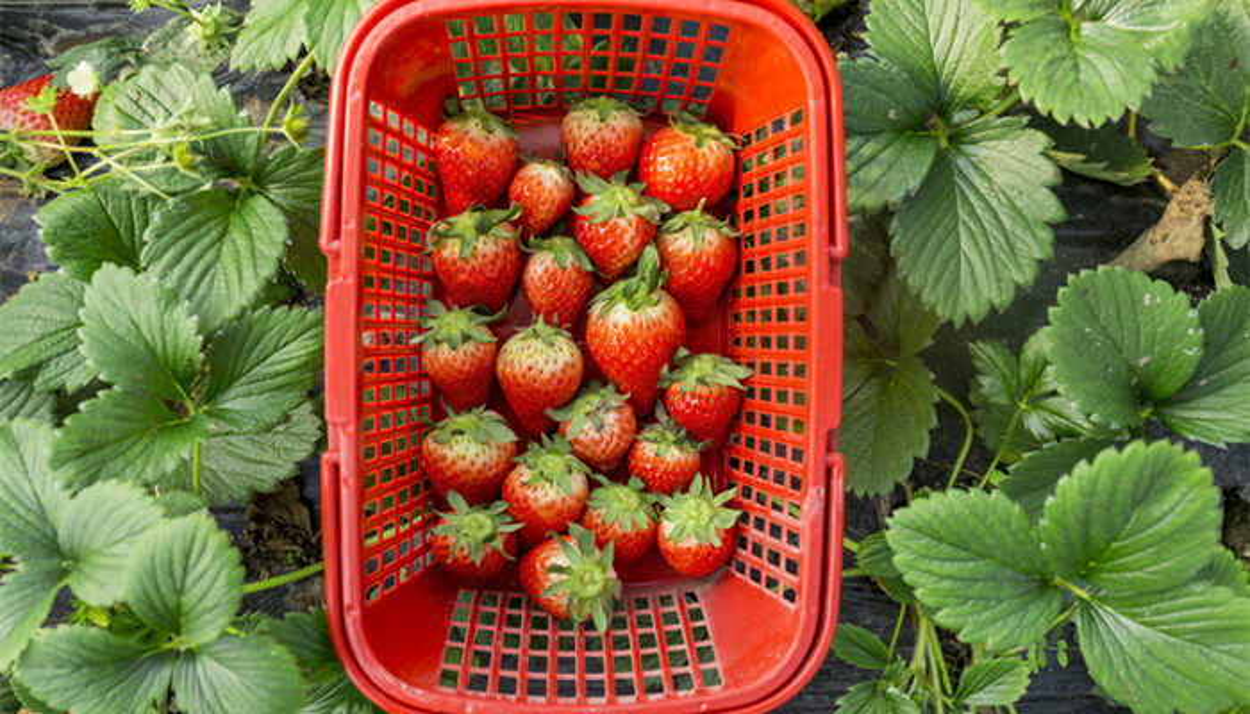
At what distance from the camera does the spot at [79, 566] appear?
Around 0.334 metres
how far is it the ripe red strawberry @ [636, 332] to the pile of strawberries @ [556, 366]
Around 0.033 metres
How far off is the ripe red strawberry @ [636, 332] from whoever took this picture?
Around 0.388 metres
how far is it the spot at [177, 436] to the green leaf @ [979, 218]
Around 0.288 metres
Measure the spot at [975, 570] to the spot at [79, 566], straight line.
Around 0.281 metres
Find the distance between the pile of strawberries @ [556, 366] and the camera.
Around 0.396 metres
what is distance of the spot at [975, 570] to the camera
Around 0.345 metres
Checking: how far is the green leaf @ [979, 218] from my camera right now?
Around 0.392 metres
